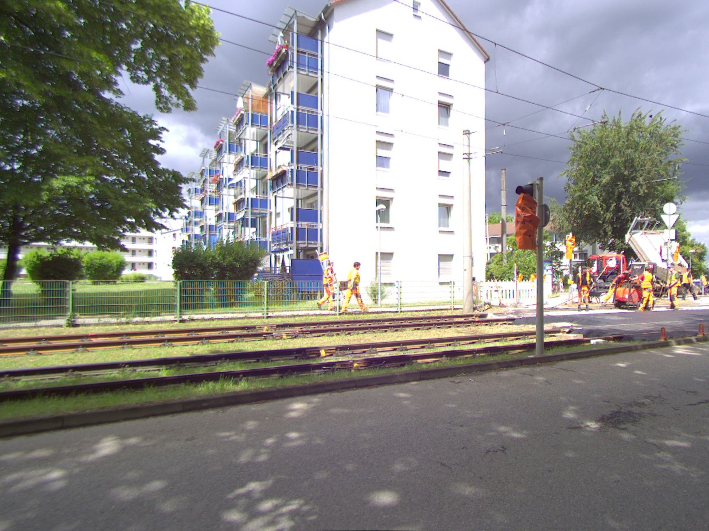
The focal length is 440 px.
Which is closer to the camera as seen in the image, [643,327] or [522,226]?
[522,226]

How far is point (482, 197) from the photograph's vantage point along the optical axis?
25.7 metres

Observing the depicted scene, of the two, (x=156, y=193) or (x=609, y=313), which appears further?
(x=156, y=193)

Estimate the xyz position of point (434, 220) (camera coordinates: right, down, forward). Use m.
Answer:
(4.41, -2.38, 23.88)

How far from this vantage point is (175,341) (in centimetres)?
951

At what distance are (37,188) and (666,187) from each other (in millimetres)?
54265

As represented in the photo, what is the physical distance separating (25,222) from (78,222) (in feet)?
8.30

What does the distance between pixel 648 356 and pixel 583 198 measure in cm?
4579

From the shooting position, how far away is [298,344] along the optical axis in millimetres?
9426

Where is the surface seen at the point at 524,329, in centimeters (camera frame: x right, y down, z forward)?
(450, 163, 1137)

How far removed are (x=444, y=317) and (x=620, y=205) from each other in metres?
42.2

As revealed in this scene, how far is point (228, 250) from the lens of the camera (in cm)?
1651

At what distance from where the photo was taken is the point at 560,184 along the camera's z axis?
50.7 metres

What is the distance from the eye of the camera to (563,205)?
52592 mm

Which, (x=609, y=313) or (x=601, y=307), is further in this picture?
(x=601, y=307)

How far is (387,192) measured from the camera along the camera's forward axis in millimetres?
22612

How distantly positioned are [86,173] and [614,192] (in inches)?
1997

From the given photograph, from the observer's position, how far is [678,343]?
884 cm

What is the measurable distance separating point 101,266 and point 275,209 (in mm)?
15935

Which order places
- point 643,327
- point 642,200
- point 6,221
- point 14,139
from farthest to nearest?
point 642,200
point 14,139
point 6,221
point 643,327

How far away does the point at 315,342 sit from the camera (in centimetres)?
979

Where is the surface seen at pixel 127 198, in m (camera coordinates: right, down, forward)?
(-6.92, -1.98, 13.64)

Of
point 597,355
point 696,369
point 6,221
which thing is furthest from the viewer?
point 6,221
